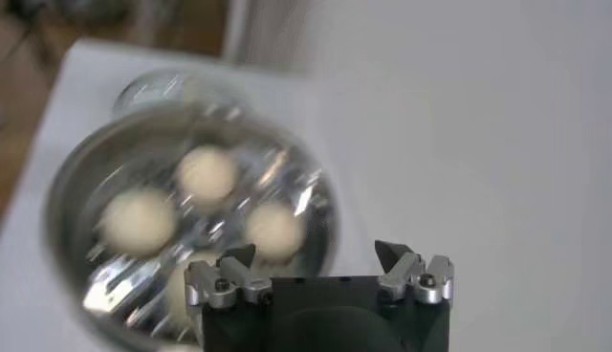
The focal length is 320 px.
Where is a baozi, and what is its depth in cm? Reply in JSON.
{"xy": [207, 172], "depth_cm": 39.9}
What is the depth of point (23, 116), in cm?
141.6
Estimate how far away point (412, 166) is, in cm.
52.4
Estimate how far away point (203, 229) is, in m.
0.395
